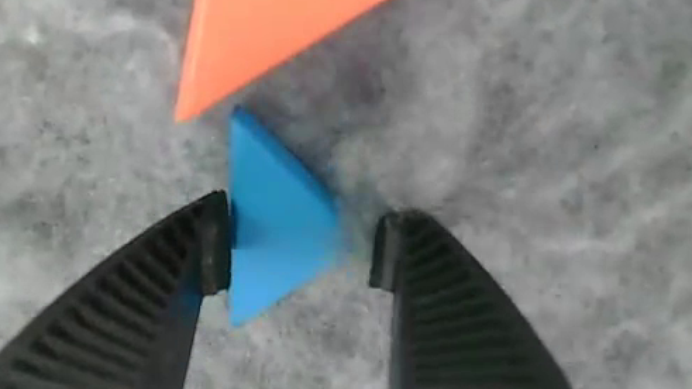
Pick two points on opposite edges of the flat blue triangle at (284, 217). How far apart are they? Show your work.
True size: about 2.0 cm
Edges: (231, 217), (338, 217)
Apparent size = 338 - 231 = 107 px
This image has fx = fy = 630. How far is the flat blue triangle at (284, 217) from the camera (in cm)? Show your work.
Depth = focal length * true size / apparent size = 630 * 2.0 / 107 = 11.8 cm
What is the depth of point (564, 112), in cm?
11.5
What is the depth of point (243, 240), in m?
0.119
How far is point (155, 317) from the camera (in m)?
0.092
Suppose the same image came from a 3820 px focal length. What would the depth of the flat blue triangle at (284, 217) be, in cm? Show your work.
Depth = focal length * true size / apparent size = 3820 * 2.0 / 107 = 71.4 cm
